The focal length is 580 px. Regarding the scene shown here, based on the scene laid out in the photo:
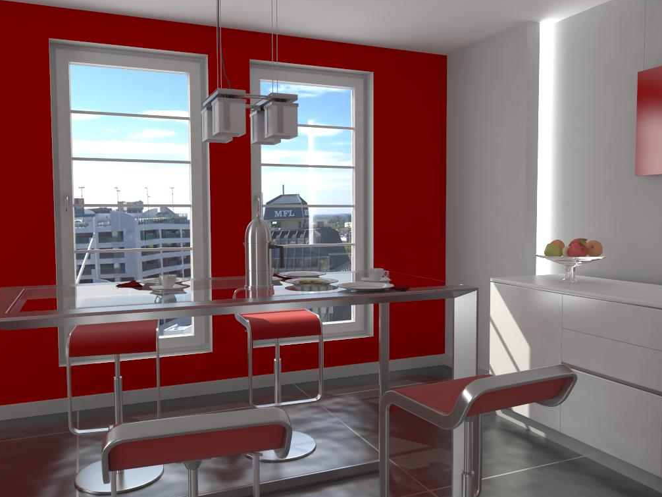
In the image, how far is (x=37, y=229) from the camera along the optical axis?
12.2 ft

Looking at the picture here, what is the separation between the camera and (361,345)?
15.3 ft

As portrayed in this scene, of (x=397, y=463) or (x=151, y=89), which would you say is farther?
(x=151, y=89)

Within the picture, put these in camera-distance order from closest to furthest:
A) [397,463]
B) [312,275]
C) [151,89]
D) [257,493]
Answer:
[257,493]
[312,275]
[397,463]
[151,89]

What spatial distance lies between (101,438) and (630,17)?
3.98m

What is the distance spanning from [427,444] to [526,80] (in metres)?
2.50

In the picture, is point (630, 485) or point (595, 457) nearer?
point (630, 485)

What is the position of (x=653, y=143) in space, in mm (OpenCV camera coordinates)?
(1826, -596, 3297)

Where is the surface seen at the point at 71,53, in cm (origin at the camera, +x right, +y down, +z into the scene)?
(-171, -128, 384)

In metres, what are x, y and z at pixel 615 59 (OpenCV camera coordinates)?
(1.75, -1.16, 3.59)

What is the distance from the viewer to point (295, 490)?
2723mm

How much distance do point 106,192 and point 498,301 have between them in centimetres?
269

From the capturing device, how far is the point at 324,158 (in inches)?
181

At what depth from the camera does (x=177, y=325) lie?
4.22 m

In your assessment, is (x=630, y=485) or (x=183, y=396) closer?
(x=630, y=485)

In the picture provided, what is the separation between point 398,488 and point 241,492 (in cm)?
73

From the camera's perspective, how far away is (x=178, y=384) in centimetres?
411

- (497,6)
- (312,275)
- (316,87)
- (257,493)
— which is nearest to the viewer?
(257,493)

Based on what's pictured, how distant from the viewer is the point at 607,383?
288cm

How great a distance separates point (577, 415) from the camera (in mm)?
3059

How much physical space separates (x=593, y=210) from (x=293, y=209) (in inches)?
83.7

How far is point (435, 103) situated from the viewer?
15.8ft

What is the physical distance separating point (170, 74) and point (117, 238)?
1.21 meters
